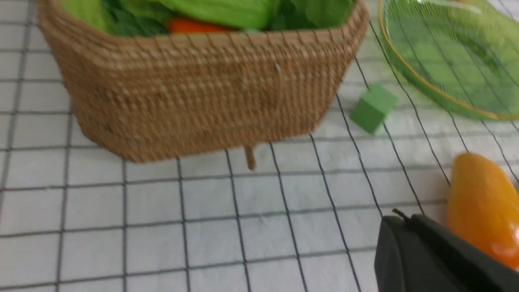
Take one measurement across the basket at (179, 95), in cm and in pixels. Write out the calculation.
Actual size: about 24.6 cm
Edge pixels: (63, 84), (339, 84)
Size in pixels = 339 - 63 = 276 px
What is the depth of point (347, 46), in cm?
32.1
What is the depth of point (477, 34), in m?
0.570
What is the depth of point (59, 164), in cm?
34.4
